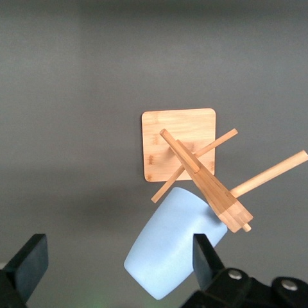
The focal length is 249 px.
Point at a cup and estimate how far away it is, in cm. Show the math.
Pixel: (174, 246)
Edge pixels: (136, 282), (206, 203)
Span in pixels = sqrt((206 - 136)**2 + (282 - 203)**2) = 106 px
Real span ~ 10.9 cm
Depth = focal length * real span / span in pixels = 249 * 10.9 / 106 = 25.6 cm
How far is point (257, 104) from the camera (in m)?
0.551
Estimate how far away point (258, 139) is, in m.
0.568
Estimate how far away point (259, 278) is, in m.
0.649
